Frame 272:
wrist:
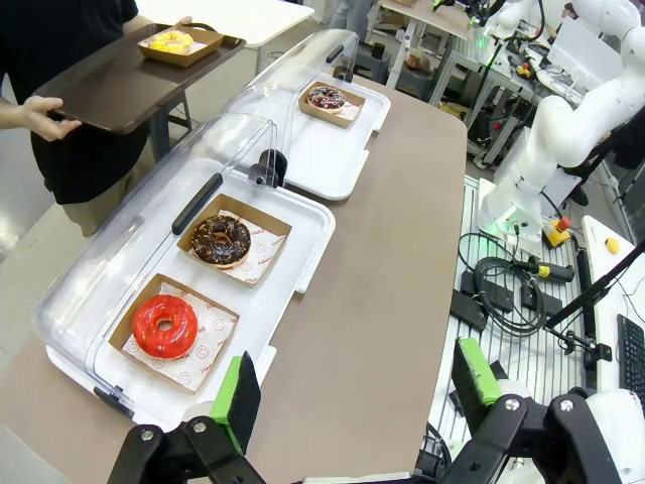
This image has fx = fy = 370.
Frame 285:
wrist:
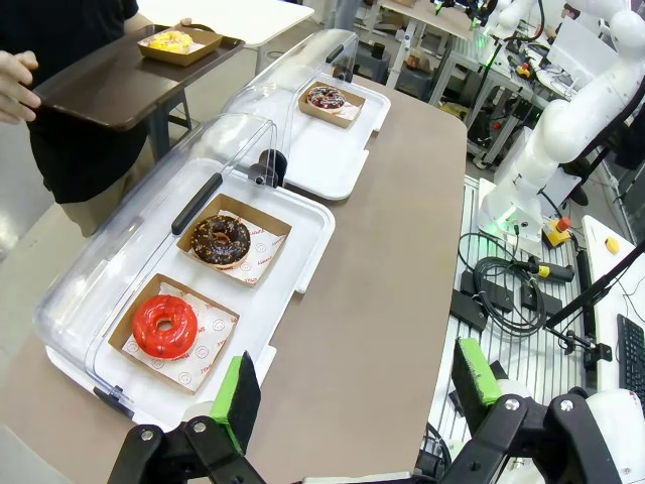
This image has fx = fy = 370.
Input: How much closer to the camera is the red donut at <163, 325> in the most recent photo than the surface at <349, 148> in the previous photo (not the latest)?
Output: 12.8 in.
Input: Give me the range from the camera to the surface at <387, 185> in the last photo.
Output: 30.1 in.
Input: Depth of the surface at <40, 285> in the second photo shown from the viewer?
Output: 51.1 in.
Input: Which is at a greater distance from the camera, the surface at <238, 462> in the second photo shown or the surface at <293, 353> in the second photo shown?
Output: The surface at <293, 353> in the second photo shown.
